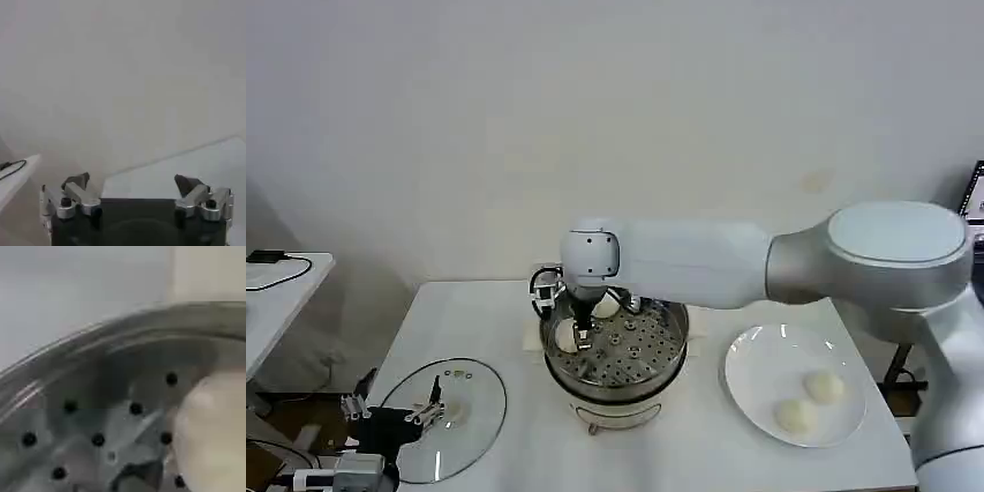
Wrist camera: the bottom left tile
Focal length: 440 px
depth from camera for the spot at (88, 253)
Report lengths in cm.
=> 39.0
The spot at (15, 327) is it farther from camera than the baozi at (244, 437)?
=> Yep.
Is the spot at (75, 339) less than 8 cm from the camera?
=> Nope.
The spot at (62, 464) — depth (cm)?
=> 23.5
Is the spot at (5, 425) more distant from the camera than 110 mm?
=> Yep.
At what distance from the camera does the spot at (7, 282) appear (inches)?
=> 15.3
